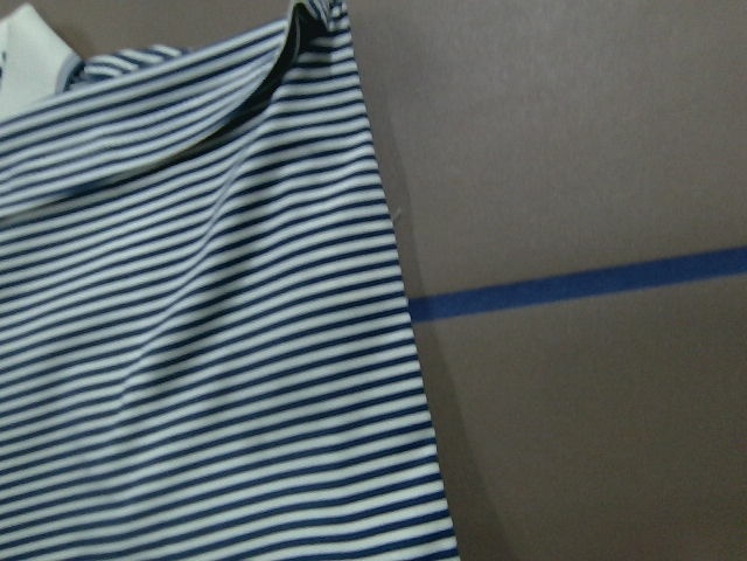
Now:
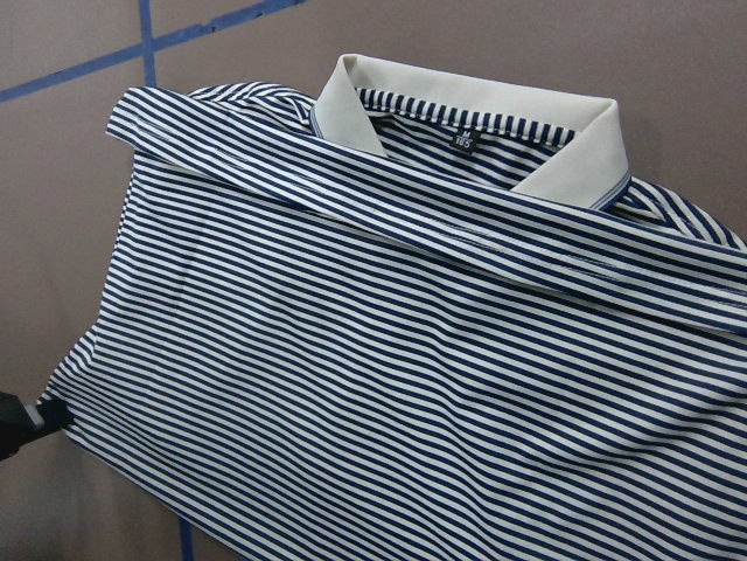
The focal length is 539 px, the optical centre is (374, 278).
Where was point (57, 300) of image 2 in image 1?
out of view
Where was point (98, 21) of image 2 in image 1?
out of view
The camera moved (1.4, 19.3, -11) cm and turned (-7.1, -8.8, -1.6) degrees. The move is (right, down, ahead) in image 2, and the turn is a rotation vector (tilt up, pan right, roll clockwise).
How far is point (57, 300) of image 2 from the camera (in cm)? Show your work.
Match in image 1: out of view, so can't triangulate
Depth ≈ 42.9 cm
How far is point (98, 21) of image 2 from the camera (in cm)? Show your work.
Match in image 1: out of view, so can't triangulate
Depth ≈ 41.5 cm
